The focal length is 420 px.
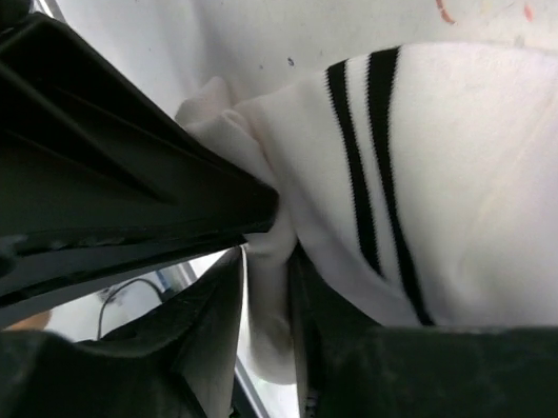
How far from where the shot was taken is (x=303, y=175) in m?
0.115

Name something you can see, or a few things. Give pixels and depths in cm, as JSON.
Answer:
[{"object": "white sock", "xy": [482, 165], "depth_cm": 7.8}]

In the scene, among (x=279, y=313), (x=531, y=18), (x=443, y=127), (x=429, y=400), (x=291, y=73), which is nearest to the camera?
(x=429, y=400)

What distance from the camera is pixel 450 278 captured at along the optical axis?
0.095 m

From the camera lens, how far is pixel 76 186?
0.312ft

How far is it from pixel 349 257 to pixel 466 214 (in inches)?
1.54

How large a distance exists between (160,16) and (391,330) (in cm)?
14.4

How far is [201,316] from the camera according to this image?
8.7 centimetres

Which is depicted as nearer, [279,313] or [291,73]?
[291,73]

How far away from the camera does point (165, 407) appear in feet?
0.199

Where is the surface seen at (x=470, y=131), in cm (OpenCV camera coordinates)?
(3.6, -1.5, 7.7)

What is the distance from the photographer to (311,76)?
0.101 metres

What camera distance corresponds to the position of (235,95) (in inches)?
5.23

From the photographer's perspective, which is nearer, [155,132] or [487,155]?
[487,155]

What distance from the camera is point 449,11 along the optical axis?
6.9cm

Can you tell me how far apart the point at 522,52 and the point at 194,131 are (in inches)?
3.57

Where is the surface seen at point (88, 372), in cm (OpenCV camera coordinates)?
(-2.0, 1.7, 4.4)

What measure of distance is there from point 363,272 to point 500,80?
0.063 m
